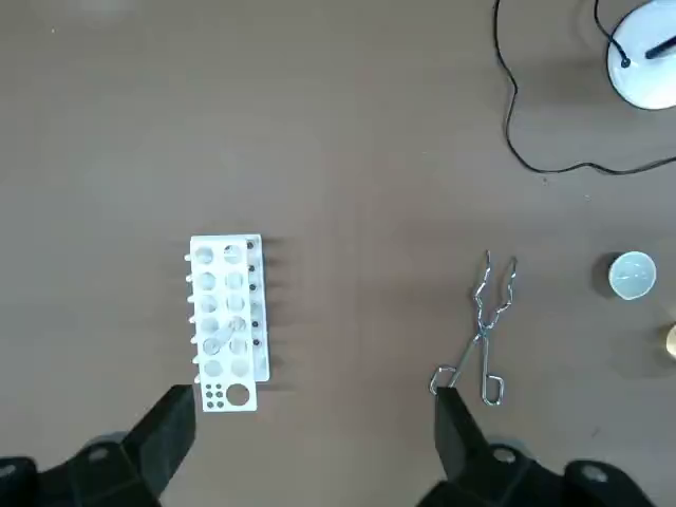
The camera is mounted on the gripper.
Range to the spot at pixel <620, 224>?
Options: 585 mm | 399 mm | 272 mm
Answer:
585 mm
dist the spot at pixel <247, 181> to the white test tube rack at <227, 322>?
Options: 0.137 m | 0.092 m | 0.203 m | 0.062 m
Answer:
0.203 m
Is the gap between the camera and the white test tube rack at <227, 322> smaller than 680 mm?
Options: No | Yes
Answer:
Yes
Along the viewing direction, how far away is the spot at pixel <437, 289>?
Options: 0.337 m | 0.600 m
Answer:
0.600 m
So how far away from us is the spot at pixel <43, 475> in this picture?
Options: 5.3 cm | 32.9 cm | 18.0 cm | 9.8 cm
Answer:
9.8 cm
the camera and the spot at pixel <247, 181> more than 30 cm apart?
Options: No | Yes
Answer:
Yes
